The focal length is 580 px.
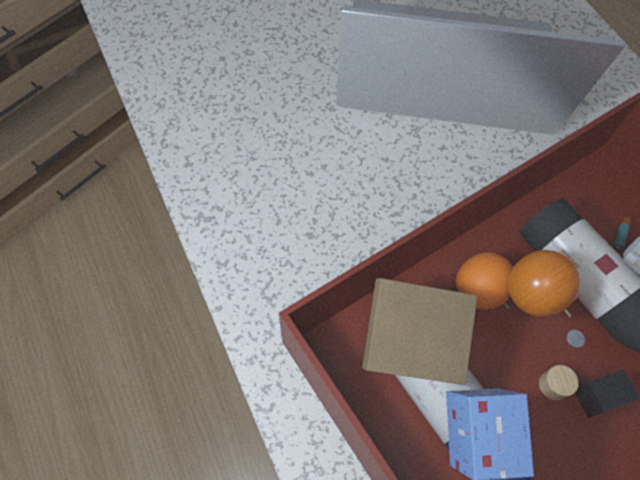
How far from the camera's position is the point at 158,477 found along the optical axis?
53.99 inches

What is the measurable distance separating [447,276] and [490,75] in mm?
285

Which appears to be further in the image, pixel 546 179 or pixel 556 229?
pixel 546 179

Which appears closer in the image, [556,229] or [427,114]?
[556,229]

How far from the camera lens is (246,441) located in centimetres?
141.2

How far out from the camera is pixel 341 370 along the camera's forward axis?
0.741 m

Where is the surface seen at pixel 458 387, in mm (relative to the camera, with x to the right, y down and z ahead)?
(159, 169, 659)

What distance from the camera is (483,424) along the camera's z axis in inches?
22.22

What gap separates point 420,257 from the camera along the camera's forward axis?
31.29 inches

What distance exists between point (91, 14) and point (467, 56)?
2.177 ft

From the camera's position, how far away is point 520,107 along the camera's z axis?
85.8 centimetres

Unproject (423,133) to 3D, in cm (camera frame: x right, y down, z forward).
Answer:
(16.4, -16.9, 91.3)

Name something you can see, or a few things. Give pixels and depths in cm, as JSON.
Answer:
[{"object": "box", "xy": [420, 332], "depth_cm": 63.8}, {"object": "battery", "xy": [622, 233], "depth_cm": 82.3}]

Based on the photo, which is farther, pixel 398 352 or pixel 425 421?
pixel 425 421

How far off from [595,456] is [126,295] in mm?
1232

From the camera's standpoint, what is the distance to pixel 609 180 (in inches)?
34.59

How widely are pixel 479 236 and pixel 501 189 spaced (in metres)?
0.095

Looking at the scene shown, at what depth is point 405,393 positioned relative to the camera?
2.393 feet
